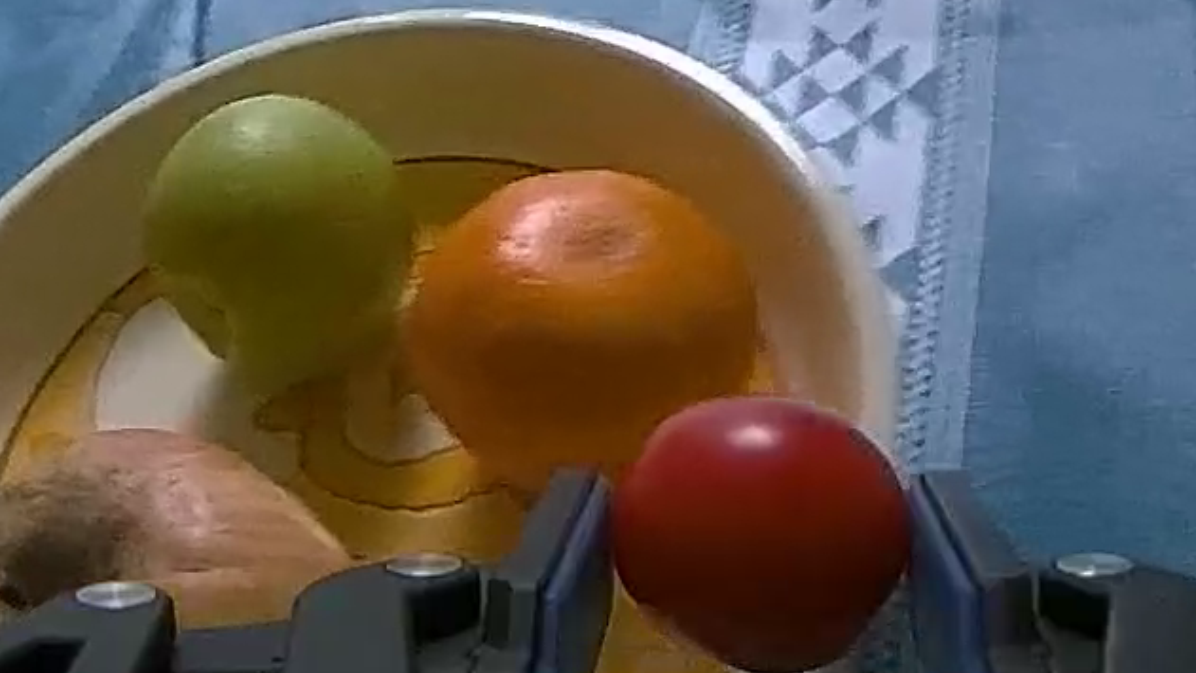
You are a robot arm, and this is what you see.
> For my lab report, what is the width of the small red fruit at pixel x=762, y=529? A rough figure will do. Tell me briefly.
Roughly 3cm.
